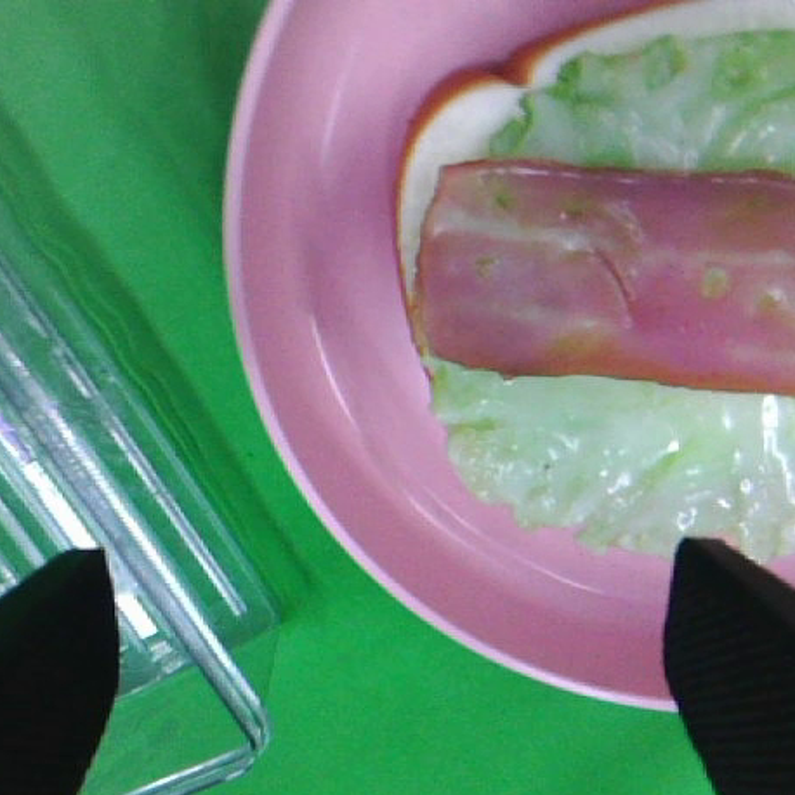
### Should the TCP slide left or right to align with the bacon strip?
right

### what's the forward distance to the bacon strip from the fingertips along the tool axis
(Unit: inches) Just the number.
2.5

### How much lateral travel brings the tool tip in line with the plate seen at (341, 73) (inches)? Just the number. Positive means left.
0.3

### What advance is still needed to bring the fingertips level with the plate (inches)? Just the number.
3.6

